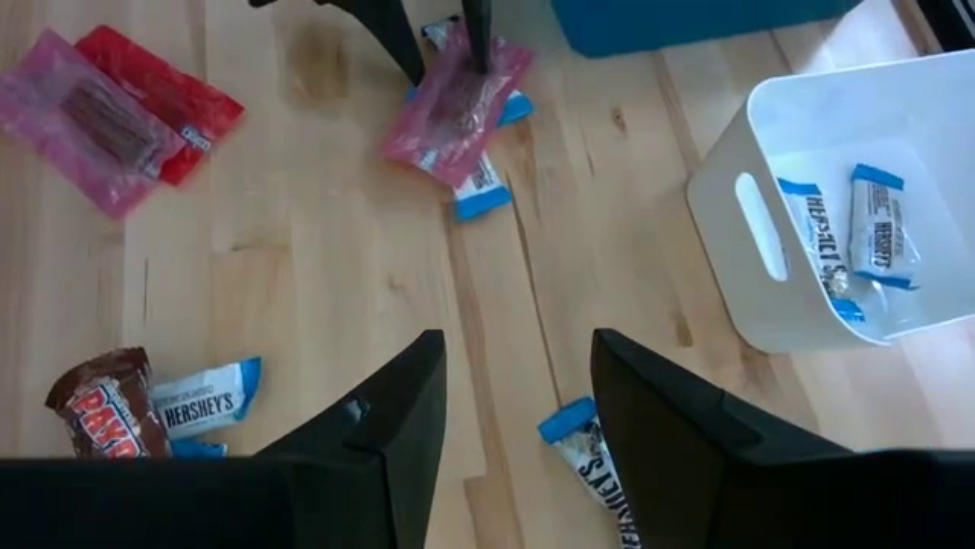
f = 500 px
### Sweeping a ruler's edge top-to-bottom across the picture, which object does it meet first, the brown candy bar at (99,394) or the pink packet at (72,115)?
the pink packet

### If the photo were rotated a quarter turn clockwise, would the brown candy bar end up nearer the bottom or top?
top

### Is 'go left' good advice for getting the gripper to the brown candy bar, judging by the camera view?
yes

### To find the pink packet at (72,115) in a copy of this photo flipped top-to-bottom, should you look on the left or right?
left

